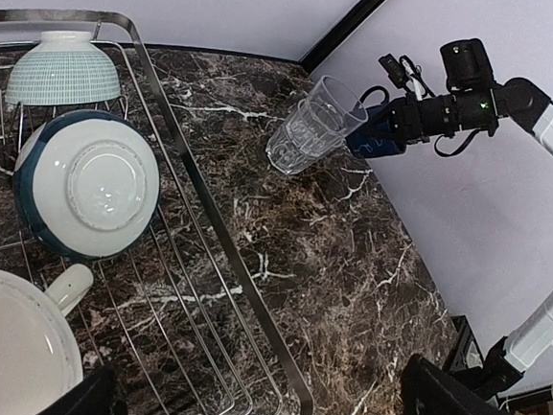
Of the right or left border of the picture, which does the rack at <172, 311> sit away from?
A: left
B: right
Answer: B
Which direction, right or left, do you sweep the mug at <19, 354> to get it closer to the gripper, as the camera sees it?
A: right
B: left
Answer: A
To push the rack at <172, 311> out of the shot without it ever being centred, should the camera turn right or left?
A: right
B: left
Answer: A
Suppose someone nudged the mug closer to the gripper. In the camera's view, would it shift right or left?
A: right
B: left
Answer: A
